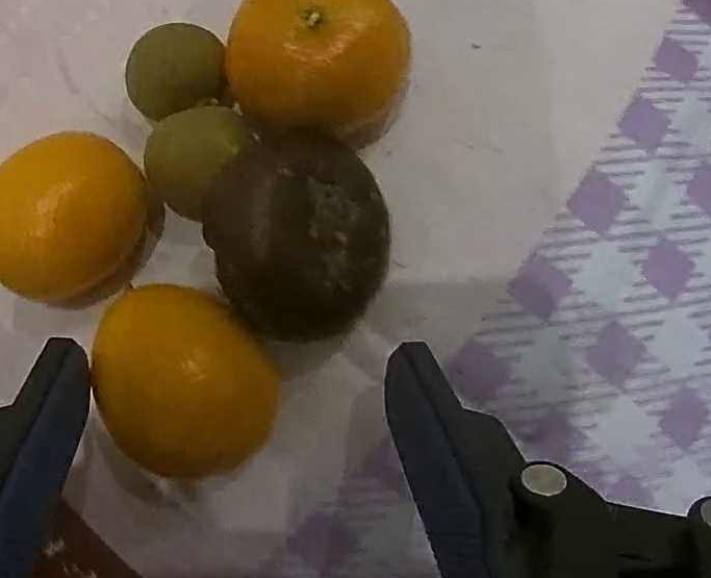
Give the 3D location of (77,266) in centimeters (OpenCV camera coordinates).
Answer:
(-6.0, -0.4, 13.0)

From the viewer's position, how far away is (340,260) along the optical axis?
121 millimetres

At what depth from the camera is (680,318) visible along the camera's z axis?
15.2cm

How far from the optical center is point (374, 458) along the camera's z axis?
0.14m

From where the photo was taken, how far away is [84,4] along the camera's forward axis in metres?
0.15

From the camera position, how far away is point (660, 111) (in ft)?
0.52

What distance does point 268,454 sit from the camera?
0.470 feet

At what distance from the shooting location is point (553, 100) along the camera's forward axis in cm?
15.6

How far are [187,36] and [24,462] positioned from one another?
10.7cm

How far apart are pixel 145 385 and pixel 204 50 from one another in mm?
80

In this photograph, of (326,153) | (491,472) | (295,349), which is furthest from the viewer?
(295,349)

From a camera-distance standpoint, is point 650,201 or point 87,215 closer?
point 87,215

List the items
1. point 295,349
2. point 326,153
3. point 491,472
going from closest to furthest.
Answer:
point 491,472 < point 326,153 < point 295,349

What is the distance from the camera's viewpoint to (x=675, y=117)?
0.517 ft

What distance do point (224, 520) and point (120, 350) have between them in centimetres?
5.2

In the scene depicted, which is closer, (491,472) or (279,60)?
(491,472)

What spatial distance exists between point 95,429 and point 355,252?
0.248 ft

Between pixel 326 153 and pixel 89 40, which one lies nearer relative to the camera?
pixel 326 153

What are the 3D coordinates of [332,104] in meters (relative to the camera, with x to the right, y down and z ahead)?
(-0.004, -0.040, 0.135)

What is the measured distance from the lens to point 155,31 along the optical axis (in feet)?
0.47

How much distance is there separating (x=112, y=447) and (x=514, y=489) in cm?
10.0

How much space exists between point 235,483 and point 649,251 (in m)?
0.12

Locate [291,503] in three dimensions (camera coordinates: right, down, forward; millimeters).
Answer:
(-13, 50, 142)
